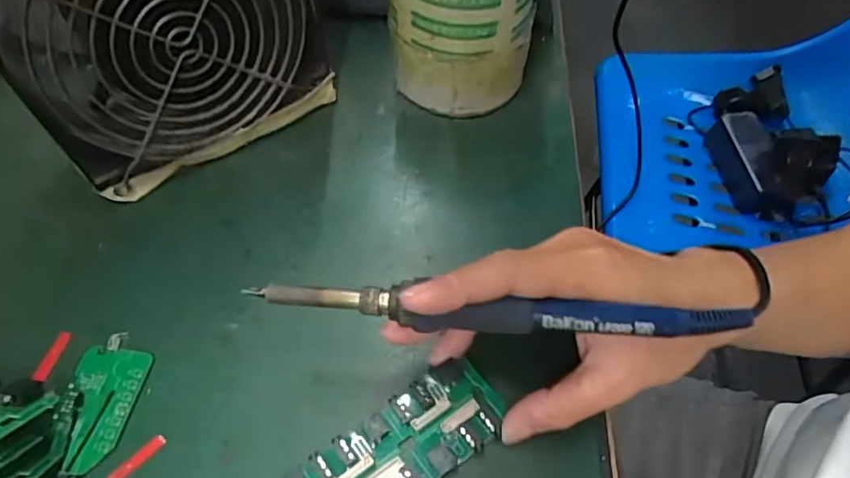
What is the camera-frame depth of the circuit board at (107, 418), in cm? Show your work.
Opposite edges: (123, 347), (65, 475)
Physical size across the line of sight ≈ 6.6 cm
Size in pixels = √((123 - 65)² + (475 - 347)²) = 141 px
Focal length ≈ 560 px
Distance = focal length × physical size / size in pixels = 560 × 6.6 / 141 = 26.2 cm
